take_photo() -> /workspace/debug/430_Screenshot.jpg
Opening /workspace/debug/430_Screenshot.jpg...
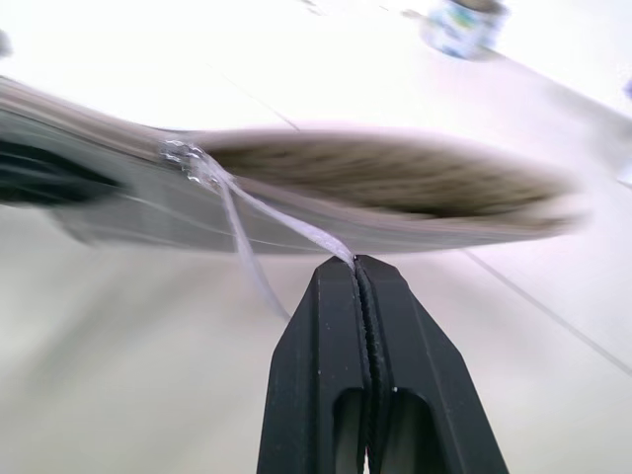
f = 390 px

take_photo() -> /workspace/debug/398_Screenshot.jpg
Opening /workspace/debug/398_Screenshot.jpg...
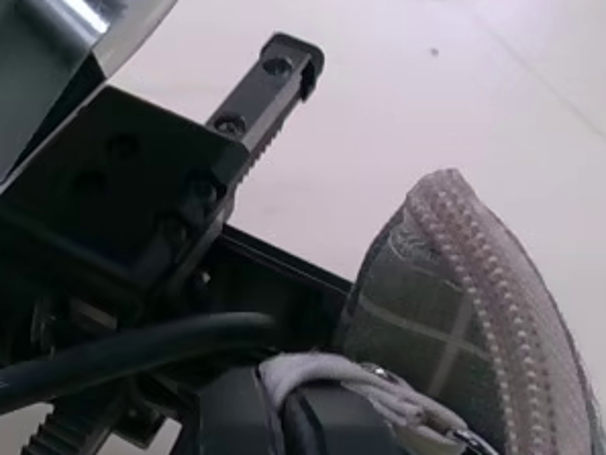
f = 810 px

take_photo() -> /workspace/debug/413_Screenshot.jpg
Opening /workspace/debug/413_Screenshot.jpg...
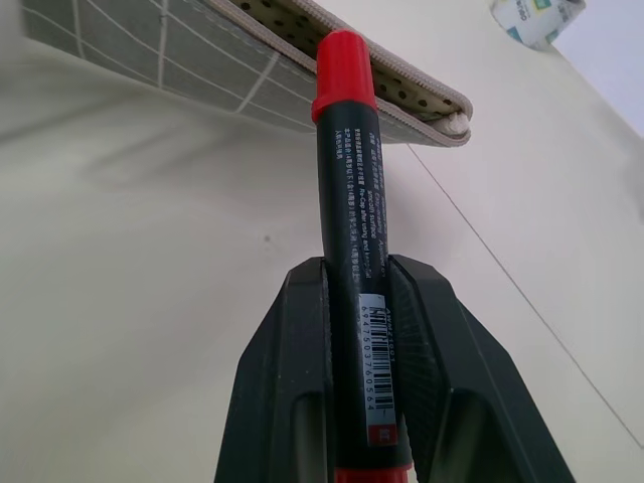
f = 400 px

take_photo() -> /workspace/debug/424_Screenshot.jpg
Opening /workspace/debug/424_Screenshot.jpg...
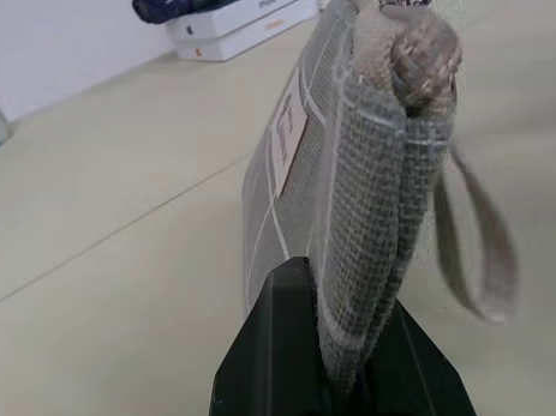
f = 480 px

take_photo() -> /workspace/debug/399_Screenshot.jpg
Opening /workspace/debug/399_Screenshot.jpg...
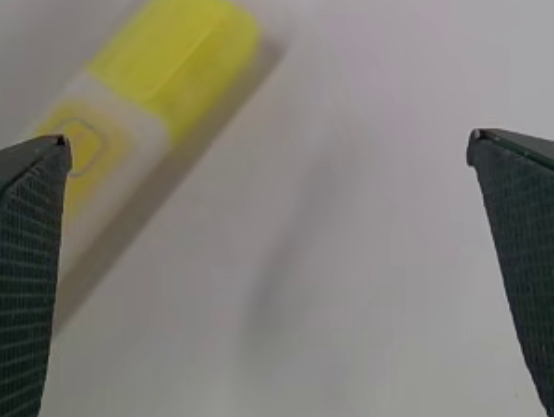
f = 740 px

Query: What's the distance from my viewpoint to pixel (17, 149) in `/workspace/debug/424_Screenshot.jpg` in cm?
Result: 47.6
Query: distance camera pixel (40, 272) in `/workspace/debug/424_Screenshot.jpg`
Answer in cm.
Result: 26.5
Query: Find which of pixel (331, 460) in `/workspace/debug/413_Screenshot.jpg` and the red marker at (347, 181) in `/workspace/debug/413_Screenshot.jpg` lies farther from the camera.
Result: red marker at (347, 181) in `/workspace/debug/413_Screenshot.jpg`
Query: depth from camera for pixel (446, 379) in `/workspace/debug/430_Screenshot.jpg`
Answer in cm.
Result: 6.0
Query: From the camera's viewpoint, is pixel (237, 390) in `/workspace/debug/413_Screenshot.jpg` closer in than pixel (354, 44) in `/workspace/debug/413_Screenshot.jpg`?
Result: Yep.
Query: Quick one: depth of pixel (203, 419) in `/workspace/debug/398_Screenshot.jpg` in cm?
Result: 7.5
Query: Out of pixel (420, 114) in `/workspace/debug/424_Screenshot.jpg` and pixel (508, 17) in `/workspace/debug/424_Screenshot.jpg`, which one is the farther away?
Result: pixel (508, 17) in `/workspace/debug/424_Screenshot.jpg`
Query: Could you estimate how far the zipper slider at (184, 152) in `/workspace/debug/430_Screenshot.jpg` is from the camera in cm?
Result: 9.7
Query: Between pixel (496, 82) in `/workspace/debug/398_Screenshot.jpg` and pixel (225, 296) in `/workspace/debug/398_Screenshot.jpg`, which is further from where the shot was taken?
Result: pixel (496, 82) in `/workspace/debug/398_Screenshot.jpg`
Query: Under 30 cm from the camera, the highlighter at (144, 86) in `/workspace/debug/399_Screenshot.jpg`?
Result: Yep.
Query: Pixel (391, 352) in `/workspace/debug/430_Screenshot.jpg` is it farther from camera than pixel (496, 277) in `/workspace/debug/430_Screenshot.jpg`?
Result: Nope.
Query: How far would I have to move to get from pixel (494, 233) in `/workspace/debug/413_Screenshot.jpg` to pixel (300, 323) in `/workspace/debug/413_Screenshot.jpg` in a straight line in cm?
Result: 25.5
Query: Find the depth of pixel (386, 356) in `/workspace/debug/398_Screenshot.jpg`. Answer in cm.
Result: 12.0
